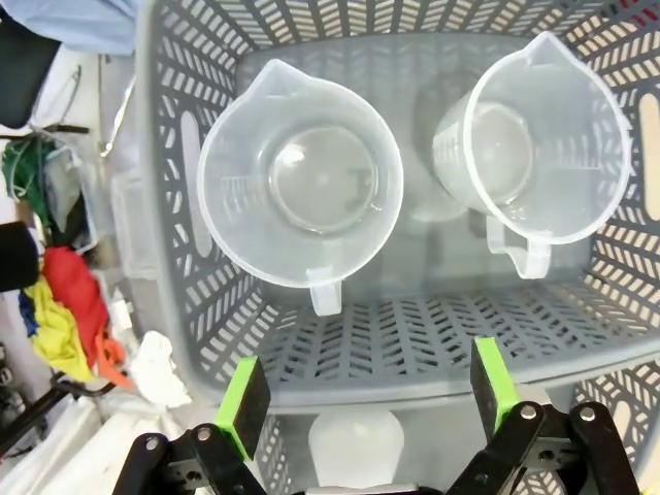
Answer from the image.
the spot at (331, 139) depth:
10.4 inches
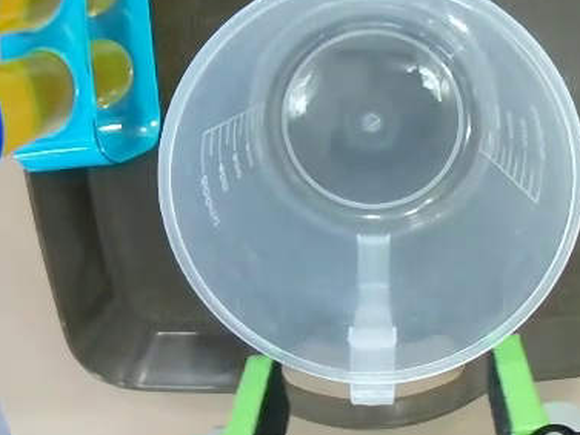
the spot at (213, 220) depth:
5.7 inches
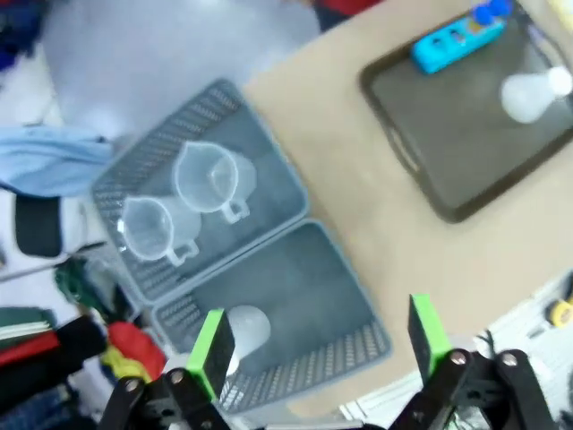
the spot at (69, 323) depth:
48.3 inches
